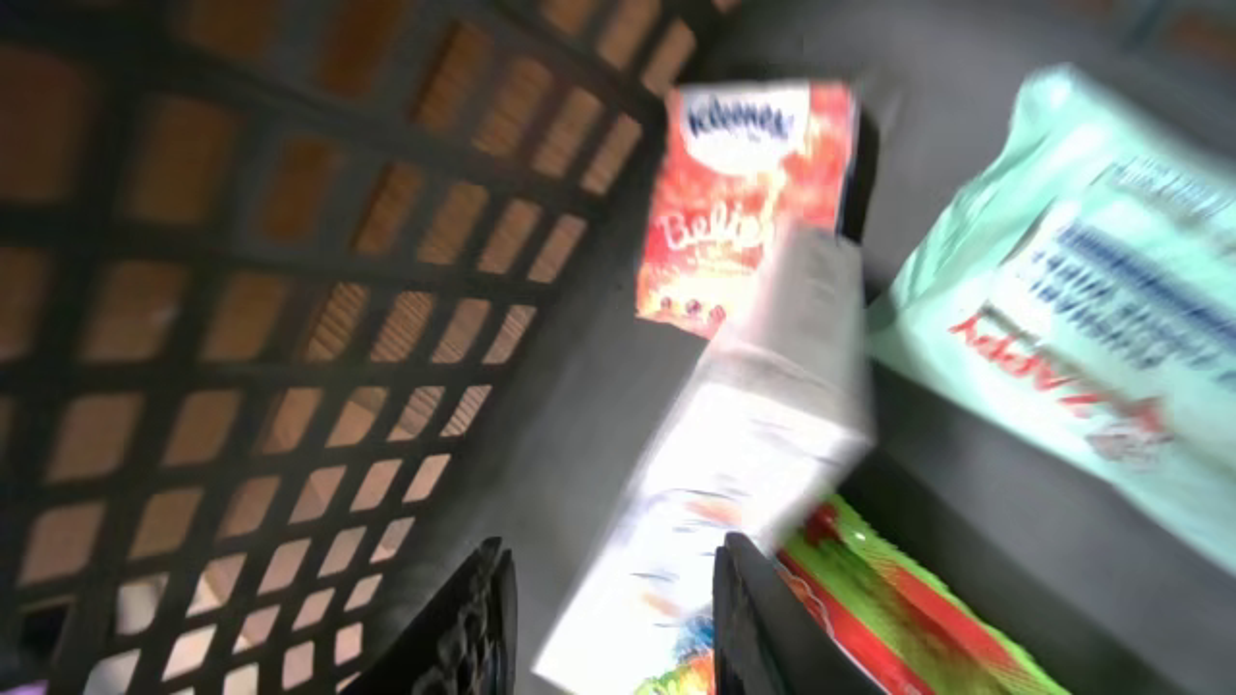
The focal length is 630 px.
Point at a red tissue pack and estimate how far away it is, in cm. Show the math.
Position in the image: (744, 203)
Edges: (654, 190), (836, 220)
Size in the image = sqrt((836 - 654)^2 + (220 - 190)^2) = 184 px
Physical size: about 5.5 cm
Depth = focal length * physical size / size in the image = 630 * 5.5 / 184 = 18.8 cm
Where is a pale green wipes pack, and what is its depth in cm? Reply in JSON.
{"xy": [1082, 307], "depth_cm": 13.7}
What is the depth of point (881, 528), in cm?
18.5
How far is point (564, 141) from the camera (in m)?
0.188
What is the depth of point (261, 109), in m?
0.128
